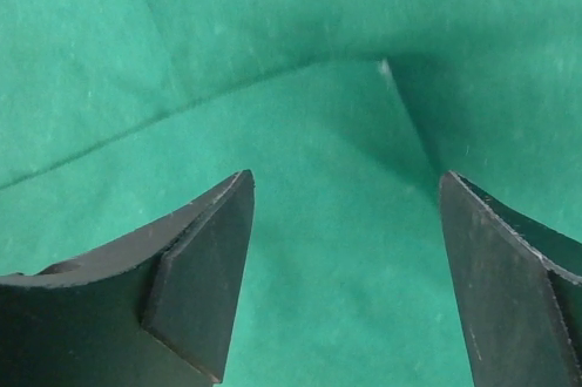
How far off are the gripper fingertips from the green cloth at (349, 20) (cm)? 5.9 cm
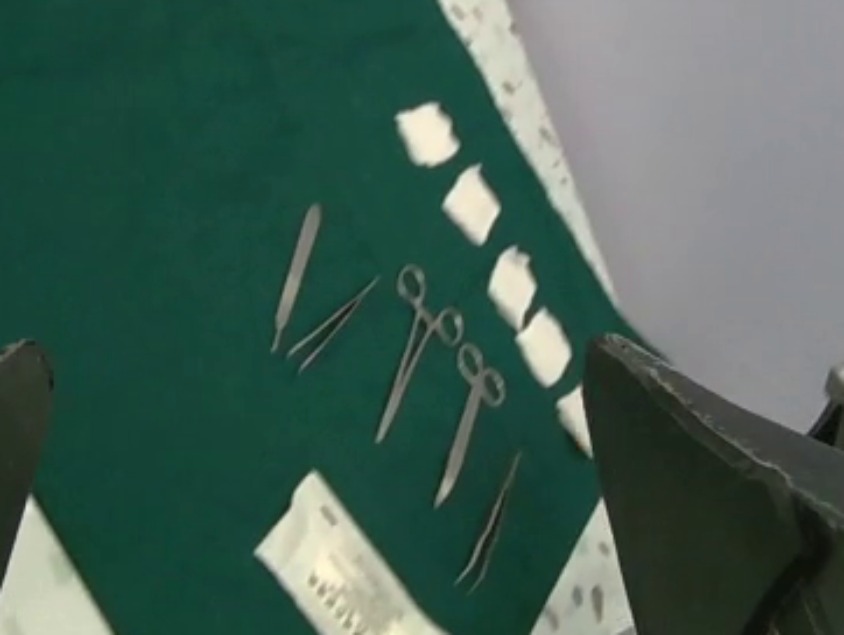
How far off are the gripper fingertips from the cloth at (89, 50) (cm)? 41.4 cm
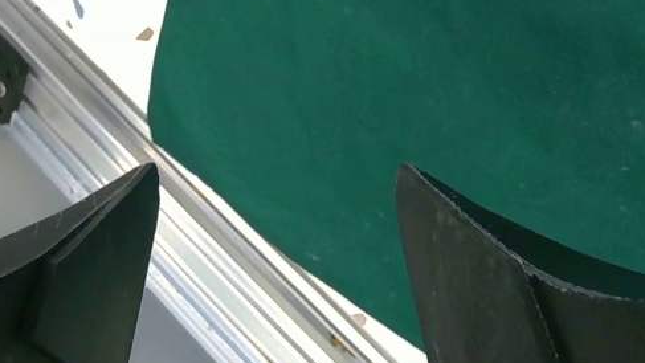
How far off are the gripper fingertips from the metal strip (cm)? 23.8 cm
